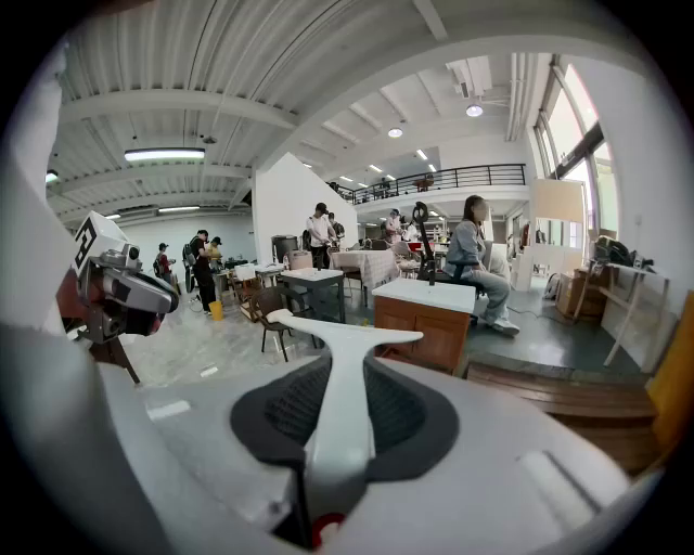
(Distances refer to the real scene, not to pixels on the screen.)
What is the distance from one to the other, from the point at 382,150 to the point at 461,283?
293.82 inches

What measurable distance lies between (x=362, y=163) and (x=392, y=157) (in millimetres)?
1437

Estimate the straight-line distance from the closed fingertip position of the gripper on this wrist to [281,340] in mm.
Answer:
1518

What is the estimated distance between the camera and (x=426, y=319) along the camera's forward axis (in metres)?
0.872

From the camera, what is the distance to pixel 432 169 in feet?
19.158

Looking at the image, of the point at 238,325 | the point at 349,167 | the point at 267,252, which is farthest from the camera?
the point at 349,167

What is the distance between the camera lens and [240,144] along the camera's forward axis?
6.667 ft

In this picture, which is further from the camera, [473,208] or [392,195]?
[392,195]

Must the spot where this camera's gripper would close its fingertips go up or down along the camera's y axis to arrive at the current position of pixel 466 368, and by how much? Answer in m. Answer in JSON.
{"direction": "down", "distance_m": 0.657}

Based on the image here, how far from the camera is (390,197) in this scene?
6.741 meters

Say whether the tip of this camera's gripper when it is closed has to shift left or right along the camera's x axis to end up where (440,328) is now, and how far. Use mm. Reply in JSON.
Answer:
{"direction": "right", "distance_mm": 522}

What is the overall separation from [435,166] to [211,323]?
347.74 inches

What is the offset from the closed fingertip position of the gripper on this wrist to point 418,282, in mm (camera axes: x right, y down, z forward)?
(554, 0, 1126)

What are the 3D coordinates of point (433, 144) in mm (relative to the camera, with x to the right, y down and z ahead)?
(3314, -5129, 4979)

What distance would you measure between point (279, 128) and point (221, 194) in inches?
133.41

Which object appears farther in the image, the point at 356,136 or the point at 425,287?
the point at 356,136

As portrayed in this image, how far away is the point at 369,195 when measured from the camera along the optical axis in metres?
7.603

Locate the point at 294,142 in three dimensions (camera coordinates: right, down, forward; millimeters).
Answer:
(-801, -1978, 1976)

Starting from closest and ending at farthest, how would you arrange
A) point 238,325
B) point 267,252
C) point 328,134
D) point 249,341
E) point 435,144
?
point 249,341, point 238,325, point 267,252, point 435,144, point 328,134

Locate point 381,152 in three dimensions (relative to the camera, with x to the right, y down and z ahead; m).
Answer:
(1.449, -5.474, 6.198)

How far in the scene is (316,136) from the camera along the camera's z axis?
575.9 centimetres

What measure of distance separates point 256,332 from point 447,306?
7.607 feet

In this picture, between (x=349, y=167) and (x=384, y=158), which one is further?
(x=349, y=167)

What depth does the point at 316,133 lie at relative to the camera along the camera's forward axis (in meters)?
5.598

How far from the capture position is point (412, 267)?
1941mm

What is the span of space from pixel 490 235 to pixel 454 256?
129.5cm

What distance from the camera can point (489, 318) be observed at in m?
1.187
